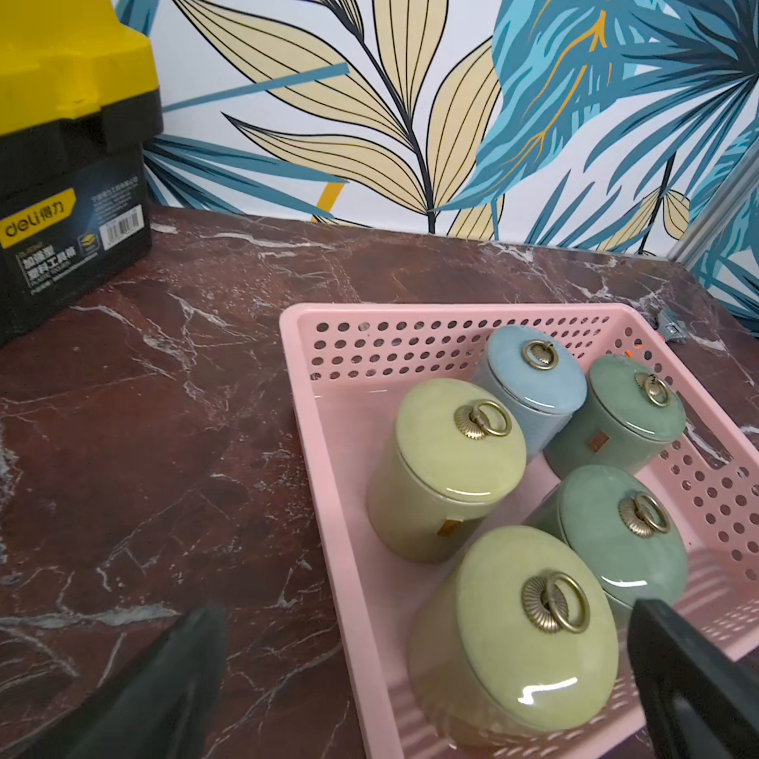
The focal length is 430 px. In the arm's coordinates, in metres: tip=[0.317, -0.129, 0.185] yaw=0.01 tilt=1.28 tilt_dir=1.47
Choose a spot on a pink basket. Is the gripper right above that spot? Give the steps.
Pink basket: at (412, 342)
Spot straight below the gripper: (311, 739)
Gap right in the image: about 0.028 m
Gap up in the image: about 0.227 m
Image right, in the arm's axes = (cos(yaw), sin(yaw)) = (cos(0.01), sin(0.01)) = (1.000, 0.010)
Image up, in the arm's axes = (-sin(yaw), cos(yaw)) = (-0.010, 1.000)
Move = gap right * image right + gap up * image up = 0.028 * (1.000, 0.010) + 0.227 * (-0.010, 1.000) = (0.026, 0.227) m
Goal = tip + move = (0.317, -0.129) + (0.026, 0.227) = (0.343, 0.098) m
Distance to move = sqrt(0.026^2 + 0.227^2) = 0.228 m
Lined up (within 0.02 m)? 0.228 >= 0.02, so no
